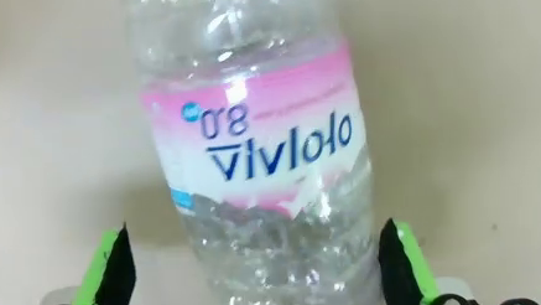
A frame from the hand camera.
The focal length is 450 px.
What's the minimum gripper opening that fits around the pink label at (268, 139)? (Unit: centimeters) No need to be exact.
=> Around 3 centimeters.
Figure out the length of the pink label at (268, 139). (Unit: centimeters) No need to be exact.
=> Around 5 centimeters.
